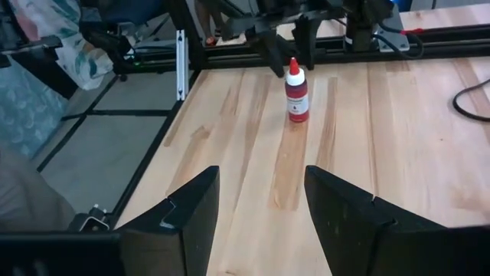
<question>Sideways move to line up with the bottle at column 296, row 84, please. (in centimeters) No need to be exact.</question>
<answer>7 cm to the right</answer>
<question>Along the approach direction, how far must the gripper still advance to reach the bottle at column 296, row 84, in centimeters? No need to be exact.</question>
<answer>29 cm</answer>
